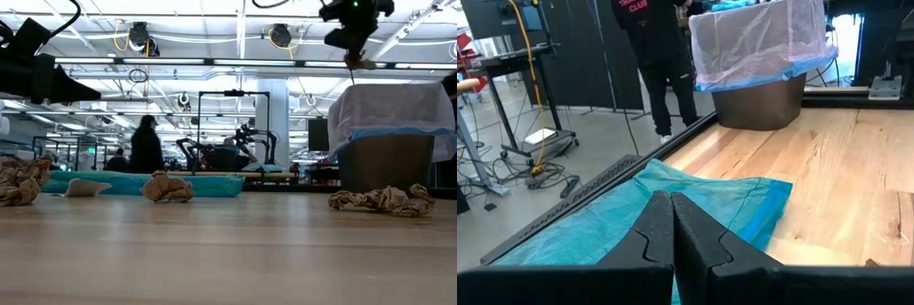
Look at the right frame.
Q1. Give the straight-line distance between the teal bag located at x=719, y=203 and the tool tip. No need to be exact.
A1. About 25 cm straight-line.

